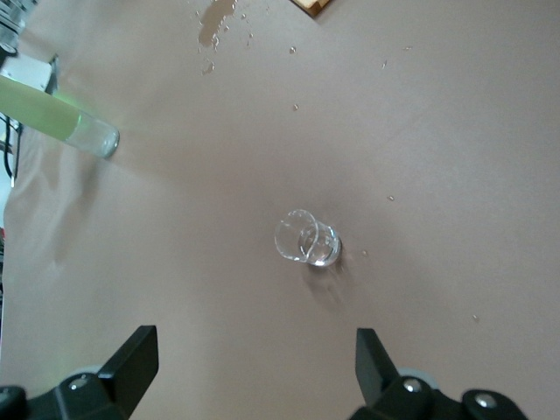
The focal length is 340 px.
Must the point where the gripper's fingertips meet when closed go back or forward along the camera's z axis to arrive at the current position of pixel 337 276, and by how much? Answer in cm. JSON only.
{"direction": "forward", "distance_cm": 18.7}

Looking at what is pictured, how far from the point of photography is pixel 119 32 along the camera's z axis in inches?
34.00

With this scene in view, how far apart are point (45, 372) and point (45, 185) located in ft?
1.499

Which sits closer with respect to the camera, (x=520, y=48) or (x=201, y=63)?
(x=520, y=48)

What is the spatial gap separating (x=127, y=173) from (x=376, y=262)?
1.671 ft

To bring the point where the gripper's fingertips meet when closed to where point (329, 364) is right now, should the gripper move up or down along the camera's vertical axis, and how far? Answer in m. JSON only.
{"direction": "down", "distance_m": 0.089}

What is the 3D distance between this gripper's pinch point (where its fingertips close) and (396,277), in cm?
19.4

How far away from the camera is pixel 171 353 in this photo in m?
0.444

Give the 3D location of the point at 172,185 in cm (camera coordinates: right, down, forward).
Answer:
(-17.8, -4.1, 55.0)

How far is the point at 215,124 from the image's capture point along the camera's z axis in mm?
535

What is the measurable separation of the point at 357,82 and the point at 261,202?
188mm

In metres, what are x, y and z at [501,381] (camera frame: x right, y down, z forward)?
(0.166, 0.129, 0.253)

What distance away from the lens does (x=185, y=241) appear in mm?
494

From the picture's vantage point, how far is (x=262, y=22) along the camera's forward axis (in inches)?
21.52

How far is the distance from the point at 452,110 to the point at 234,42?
0.395 meters

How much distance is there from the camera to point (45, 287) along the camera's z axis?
2.240 ft

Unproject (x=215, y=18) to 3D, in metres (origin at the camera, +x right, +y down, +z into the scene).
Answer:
(-0.124, -0.360, 0.628)

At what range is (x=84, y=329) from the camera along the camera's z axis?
0.568 meters

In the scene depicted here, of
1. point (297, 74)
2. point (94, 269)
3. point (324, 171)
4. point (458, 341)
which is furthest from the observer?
point (94, 269)

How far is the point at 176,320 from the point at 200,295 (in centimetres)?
5.3

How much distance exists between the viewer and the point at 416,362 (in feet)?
0.945

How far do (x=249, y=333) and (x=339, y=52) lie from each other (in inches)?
14.50

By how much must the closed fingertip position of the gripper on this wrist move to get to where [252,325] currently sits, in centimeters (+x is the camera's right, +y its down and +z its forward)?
(-2.3, 7.2, 22.6)

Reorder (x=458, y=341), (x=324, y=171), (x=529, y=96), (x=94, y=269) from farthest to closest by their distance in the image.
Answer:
(x=94, y=269) > (x=324, y=171) > (x=529, y=96) > (x=458, y=341)

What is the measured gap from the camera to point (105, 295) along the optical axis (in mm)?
564

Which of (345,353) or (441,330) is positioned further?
(345,353)

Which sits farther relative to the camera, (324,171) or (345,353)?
(324,171)
